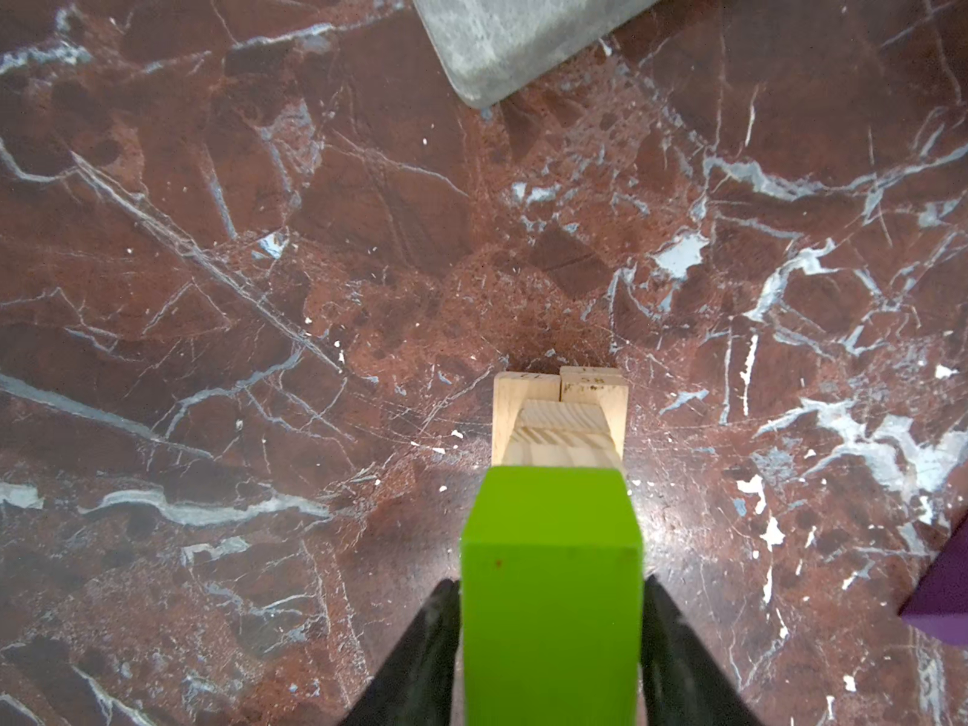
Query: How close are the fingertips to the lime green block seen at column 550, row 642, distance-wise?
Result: approx 2.9 cm
